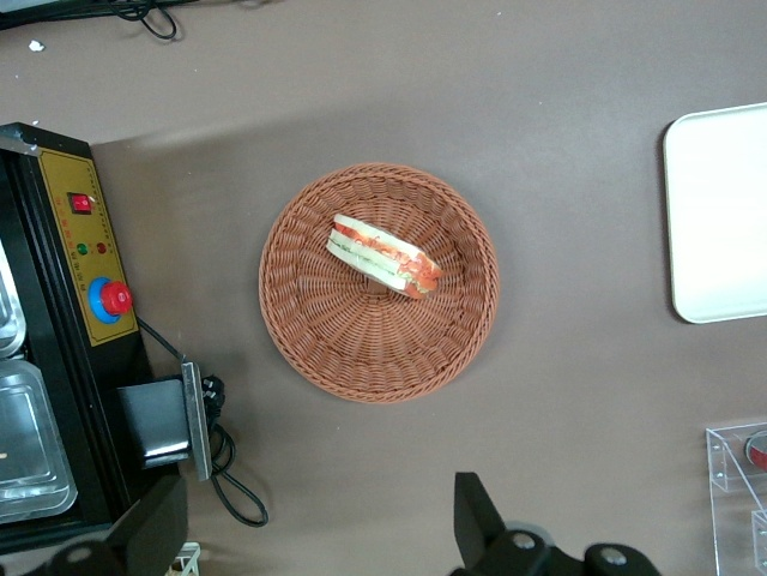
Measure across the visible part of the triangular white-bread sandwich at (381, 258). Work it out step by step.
Physical size ≈ 5.1 cm
Edges: (372, 278), (393, 236)
Size in pixels = √((393 − 372)² + (278 − 236)²) = 47 px
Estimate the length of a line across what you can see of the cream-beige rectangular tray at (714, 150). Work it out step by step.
Physical size ≈ 26.6 cm
Edges: (715, 111), (715, 321)
Size in pixels = 321 − 111 = 210 px
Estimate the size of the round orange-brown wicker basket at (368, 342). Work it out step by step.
Physical size ≈ 29.0 cm
Edges: (293, 198), (462, 367)
Size in pixels = √((462 − 293)² + (367 − 198)²) = 239 px
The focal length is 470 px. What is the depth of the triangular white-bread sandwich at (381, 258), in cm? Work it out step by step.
Depth = focal length × physical size ÷ size in pixels = 470 × 5.1 ÷ 47 = 51.0 cm
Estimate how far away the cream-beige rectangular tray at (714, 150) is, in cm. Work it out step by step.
Depth = focal length × physical size ÷ size in pixels = 470 × 26.6 ÷ 210 = 59.5 cm
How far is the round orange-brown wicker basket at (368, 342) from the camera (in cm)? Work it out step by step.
Depth = focal length × physical size ÷ size in pixels = 470 × 29.0 ÷ 239 = 57.0 cm
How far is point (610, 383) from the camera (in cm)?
62.6
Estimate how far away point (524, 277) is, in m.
0.61
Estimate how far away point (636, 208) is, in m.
0.60
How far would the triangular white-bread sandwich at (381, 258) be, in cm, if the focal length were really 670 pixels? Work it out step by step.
Depth = focal length × physical size ÷ size in pixels = 670 × 5.1 ÷ 47 = 72.7 cm
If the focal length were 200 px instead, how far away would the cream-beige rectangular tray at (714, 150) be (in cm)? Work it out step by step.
Depth = focal length × physical size ÷ size in pixels = 200 × 26.6 ÷ 210 = 25.3 cm
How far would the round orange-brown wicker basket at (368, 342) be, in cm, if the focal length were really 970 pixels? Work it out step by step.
Depth = focal length × physical size ÷ size in pixels = 970 × 29.0 ÷ 239 = 117.7 cm
